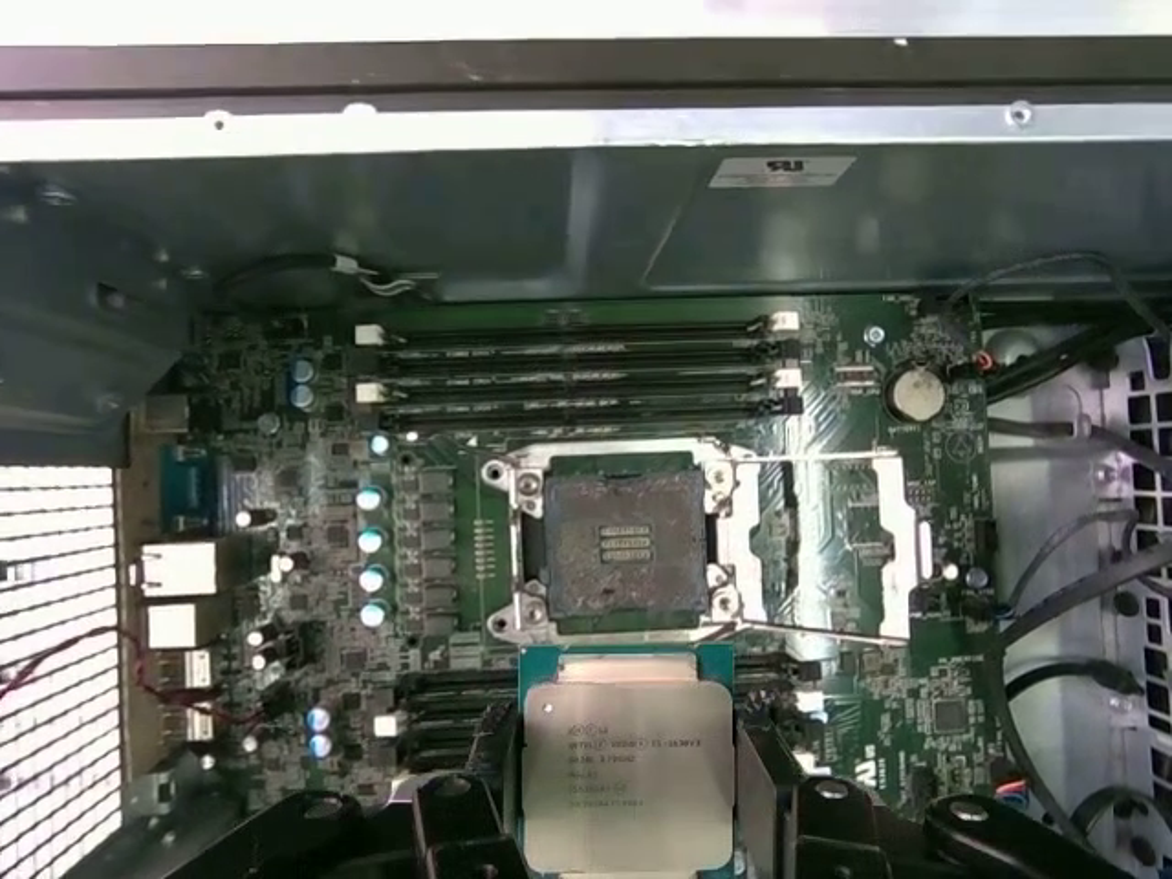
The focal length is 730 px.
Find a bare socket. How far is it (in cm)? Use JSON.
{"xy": [623, 546], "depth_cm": 26.8}
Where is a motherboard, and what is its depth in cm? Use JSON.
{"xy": [332, 460], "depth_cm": 26.6}
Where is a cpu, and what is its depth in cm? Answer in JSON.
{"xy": [627, 771], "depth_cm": 14.6}
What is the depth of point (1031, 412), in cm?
29.9
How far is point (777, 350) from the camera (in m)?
0.262
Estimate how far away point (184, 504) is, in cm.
25.5
